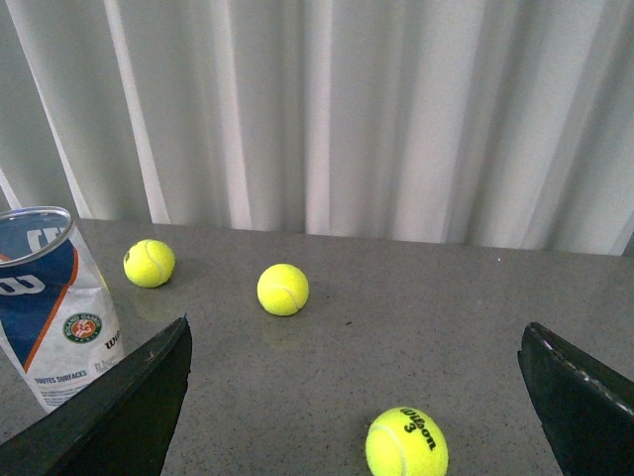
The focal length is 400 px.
Quick one: is the can at x=54, y=308 leftward of the tool tip?

yes

How far in front of the tool tip does the can at x=54, y=308 sit along the approach axis, ignoring sideways offset? Measure in meters.

0.153

